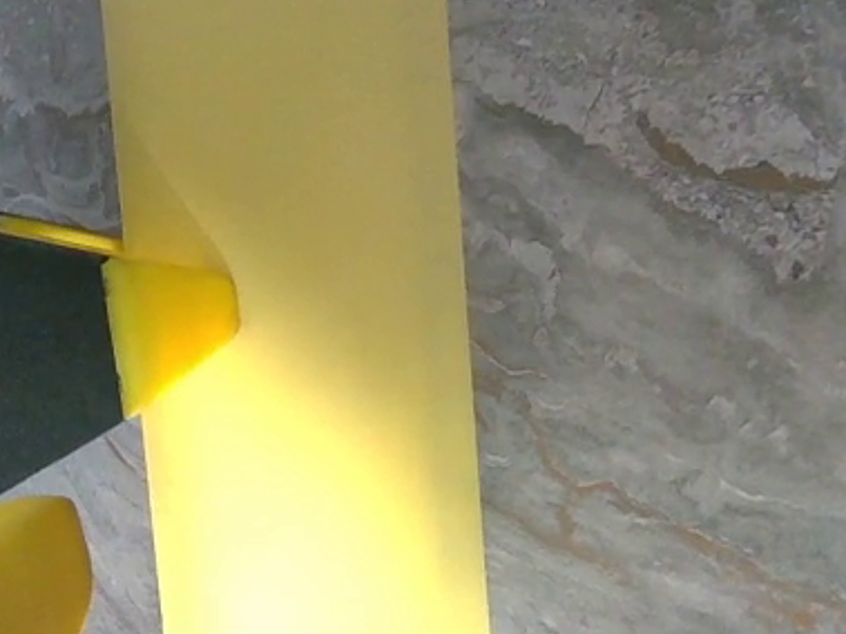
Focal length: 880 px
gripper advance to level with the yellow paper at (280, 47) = 0.161 m.
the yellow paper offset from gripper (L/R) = 0.055 m to the left.
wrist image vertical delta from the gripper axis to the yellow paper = 0.010 m up.
